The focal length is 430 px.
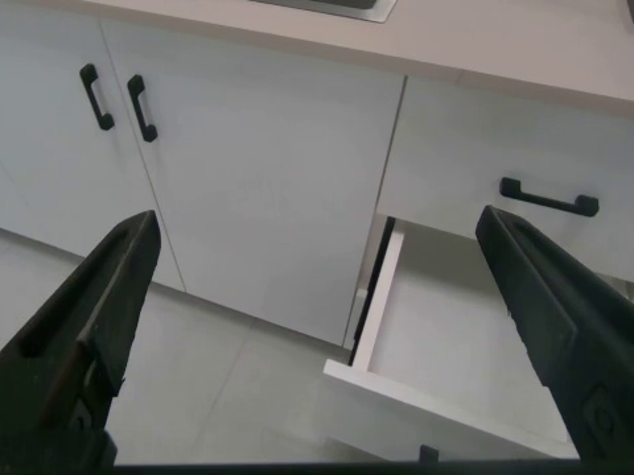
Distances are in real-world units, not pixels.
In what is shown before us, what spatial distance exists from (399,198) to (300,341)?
0.550 m

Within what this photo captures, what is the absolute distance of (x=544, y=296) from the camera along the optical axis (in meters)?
0.101

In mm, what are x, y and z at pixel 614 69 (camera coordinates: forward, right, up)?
(445, 293, 166)

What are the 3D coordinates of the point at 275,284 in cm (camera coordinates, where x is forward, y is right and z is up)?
(83.5, -8.4, -9.0)

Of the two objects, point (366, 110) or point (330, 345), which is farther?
point (330, 345)

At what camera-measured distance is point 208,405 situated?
918 mm

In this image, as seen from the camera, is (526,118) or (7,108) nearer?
(526,118)

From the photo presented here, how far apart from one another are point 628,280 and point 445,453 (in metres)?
0.324

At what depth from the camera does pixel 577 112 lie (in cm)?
42.9

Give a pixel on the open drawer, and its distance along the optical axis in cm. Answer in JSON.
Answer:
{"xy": [449, 330], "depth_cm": 69.7}

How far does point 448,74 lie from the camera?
43.1cm

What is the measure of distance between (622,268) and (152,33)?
647 mm

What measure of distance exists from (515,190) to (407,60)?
0.647 feet

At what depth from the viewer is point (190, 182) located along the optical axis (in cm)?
68.6

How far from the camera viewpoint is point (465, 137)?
1.602ft

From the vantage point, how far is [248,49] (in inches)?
18.97

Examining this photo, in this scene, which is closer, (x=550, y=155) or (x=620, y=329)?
(x=620, y=329)

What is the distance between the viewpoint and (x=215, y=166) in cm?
64.2
